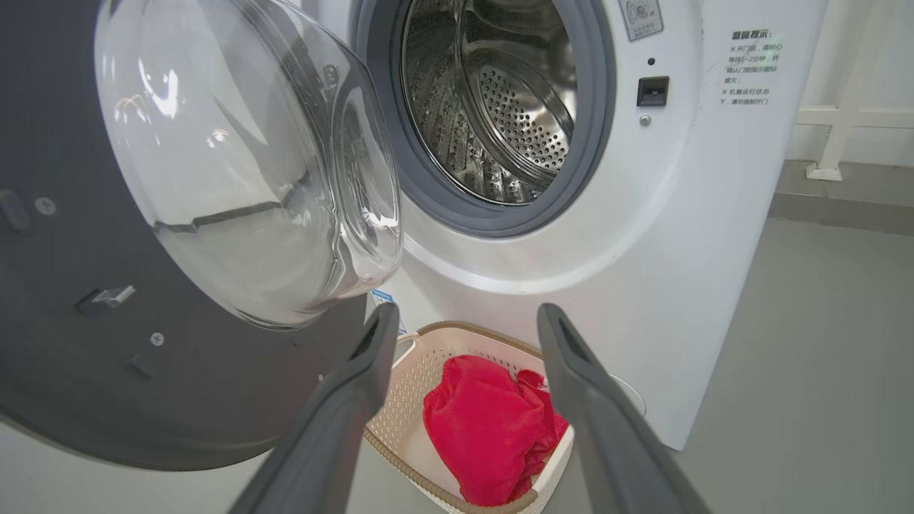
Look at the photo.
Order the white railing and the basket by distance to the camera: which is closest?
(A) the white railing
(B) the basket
B

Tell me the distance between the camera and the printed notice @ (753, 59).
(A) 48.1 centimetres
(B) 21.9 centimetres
B

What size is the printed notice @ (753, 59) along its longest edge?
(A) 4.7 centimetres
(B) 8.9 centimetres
A

